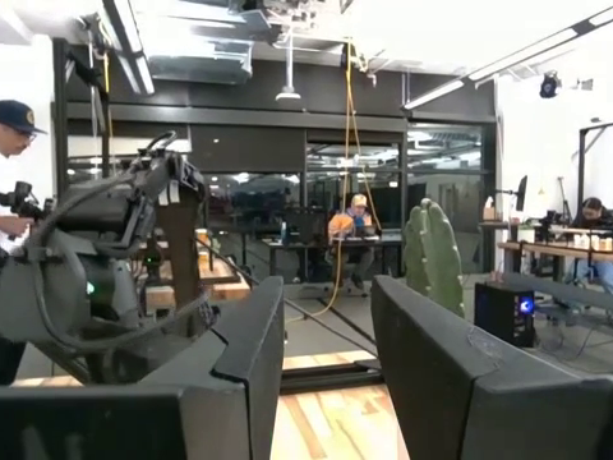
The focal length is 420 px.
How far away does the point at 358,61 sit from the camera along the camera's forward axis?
4.829 m

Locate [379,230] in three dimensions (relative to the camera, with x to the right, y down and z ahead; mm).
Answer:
(838, 5, 4812)

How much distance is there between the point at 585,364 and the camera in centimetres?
298.5

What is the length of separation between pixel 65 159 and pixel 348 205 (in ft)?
12.350

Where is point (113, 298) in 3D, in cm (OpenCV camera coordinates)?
(-16.8, 5.9, 35.5)

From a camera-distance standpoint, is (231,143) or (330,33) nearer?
(330,33)

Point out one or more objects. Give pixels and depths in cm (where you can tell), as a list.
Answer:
- wooden tabletop (326,428): 65.5 cm
- cactus (436,256): 47.7 cm
- cap (10,114)

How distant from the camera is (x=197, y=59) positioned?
3.963 meters

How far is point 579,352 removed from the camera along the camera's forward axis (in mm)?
3221

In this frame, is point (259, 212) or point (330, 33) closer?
point (330, 33)

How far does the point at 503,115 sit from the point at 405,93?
4.450 ft

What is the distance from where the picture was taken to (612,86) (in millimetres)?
4958

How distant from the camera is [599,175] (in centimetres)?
401.0

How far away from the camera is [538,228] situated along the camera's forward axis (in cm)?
356.6

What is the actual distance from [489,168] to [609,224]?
8.403ft

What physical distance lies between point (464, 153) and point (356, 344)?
3382 mm

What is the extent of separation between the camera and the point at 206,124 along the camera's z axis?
4879 millimetres

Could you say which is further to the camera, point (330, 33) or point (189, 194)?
point (330, 33)
